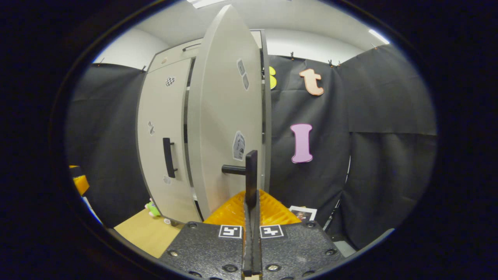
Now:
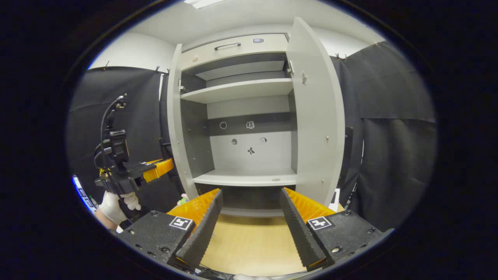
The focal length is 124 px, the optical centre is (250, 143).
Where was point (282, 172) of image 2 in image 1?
hidden
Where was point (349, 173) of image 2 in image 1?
[332, 190]
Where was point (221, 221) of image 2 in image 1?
hidden
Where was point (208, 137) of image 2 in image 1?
hidden
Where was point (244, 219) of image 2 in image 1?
hidden
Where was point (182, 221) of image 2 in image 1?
on the gripper
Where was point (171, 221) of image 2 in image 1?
on the gripper
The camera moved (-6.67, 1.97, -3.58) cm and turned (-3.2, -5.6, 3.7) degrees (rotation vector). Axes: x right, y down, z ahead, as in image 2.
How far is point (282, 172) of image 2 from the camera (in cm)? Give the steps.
In image 1: hidden, so can't triangulate
Depth ≈ 38.7 cm
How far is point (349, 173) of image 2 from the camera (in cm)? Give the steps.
In image 1: (332, 190)
Lens distortion: too large to triangulate
Depth ≈ 39.1 cm
